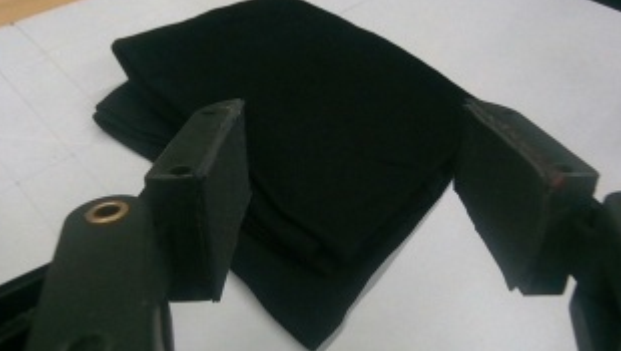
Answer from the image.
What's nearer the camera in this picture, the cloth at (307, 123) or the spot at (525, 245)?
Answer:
The spot at (525, 245).
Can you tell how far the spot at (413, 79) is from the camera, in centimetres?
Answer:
27.3 cm.
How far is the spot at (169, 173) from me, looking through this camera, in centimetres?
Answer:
7.9 cm.
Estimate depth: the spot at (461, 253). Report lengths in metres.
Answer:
0.221 m.
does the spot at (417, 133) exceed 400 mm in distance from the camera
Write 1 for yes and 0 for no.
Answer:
0
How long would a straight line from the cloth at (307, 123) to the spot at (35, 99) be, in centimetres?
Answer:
17.7 cm.
